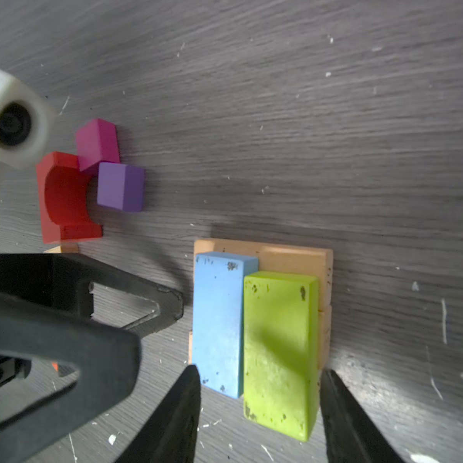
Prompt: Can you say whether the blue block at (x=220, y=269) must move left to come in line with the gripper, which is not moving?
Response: Nope

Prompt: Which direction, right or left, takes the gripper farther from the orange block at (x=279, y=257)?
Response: left

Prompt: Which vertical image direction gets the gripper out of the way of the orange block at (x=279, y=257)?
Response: down

